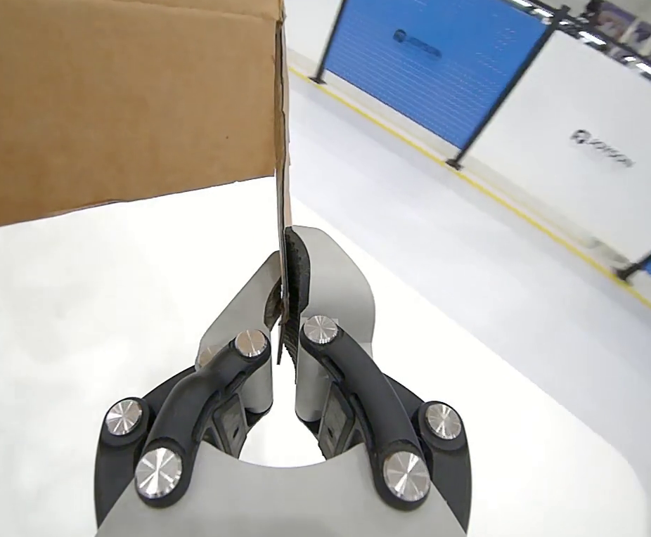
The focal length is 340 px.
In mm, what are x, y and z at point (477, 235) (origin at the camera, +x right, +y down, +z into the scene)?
(904, -198, 2092)

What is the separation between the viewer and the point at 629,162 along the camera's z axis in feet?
7.008

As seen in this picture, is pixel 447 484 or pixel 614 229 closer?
pixel 447 484

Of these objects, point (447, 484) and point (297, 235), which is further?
point (297, 235)

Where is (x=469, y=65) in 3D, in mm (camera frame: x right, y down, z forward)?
(1003, -1426, 2276)

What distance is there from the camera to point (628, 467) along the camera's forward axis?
0.413 m

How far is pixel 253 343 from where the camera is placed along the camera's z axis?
0.281 feet

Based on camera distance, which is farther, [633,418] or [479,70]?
[479,70]

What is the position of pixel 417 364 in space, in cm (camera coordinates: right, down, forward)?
(10.0, 11.0, 40.0)

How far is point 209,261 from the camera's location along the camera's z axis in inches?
14.85

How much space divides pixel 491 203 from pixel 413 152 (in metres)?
0.686

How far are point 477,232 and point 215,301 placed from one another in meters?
2.075

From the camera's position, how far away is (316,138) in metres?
2.135

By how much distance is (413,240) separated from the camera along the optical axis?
180.5cm

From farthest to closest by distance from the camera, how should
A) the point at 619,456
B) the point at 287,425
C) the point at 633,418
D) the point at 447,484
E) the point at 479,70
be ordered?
the point at 479,70, the point at 633,418, the point at 619,456, the point at 287,425, the point at 447,484

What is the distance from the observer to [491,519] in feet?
1.041

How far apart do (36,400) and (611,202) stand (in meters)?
3.064

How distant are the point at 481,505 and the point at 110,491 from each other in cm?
36.4

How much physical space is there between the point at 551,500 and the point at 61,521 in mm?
429

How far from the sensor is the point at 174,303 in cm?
33.1

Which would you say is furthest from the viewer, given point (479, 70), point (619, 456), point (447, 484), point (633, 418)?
point (479, 70)

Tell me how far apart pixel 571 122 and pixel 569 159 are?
0.811 feet

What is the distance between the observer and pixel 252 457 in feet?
0.906
